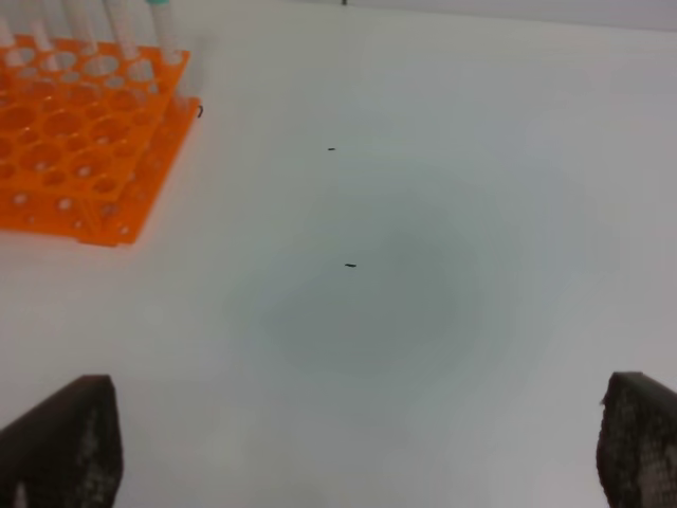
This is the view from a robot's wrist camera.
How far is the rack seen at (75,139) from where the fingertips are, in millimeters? approximately 439 millimeters
